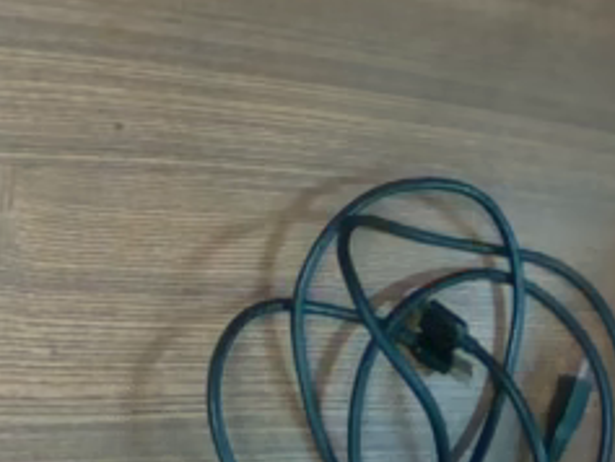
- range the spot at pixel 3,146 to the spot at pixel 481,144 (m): 0.235
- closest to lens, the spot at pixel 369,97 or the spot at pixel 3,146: spot at pixel 3,146
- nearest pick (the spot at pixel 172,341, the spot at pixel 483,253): spot at pixel 172,341
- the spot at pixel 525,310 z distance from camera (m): 0.438
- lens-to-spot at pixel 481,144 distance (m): 0.436
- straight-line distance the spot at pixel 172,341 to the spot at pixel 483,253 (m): 0.166
